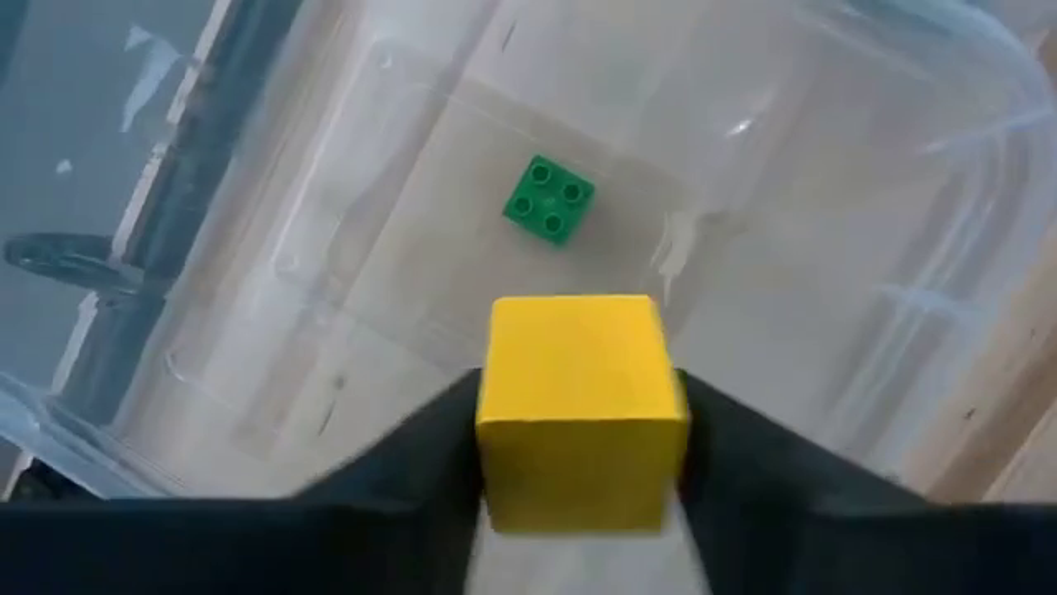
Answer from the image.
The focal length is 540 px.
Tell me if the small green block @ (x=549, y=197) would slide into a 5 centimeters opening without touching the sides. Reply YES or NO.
YES.

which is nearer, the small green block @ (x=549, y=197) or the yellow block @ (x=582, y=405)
The yellow block.

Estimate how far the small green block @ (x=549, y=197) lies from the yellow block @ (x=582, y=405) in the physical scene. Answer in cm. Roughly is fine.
18 centimeters.

